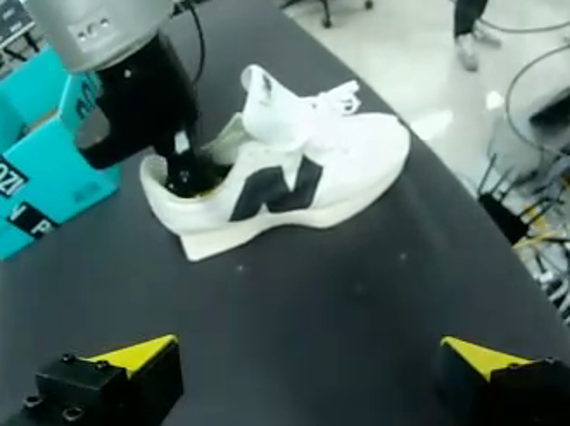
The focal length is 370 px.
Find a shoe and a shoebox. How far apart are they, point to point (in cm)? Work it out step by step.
Shoe: pixel (313, 161), depth ≈ 36.2 cm
Shoebox: pixel (21, 181), depth ≈ 38.9 cm
Gap in the image plane ≈ 40.5 cm
Depth gap = 38.9 - 36.2 = 2.7 cm
Distance = √(gap in the image plane² + depth gap²) = √(40.5² + 2.7²) = 40.6 cm
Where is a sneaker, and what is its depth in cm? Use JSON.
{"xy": [481, 31], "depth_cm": 187.3}
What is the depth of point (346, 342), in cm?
32.0
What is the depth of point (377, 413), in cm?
27.6
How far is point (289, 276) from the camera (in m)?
0.369
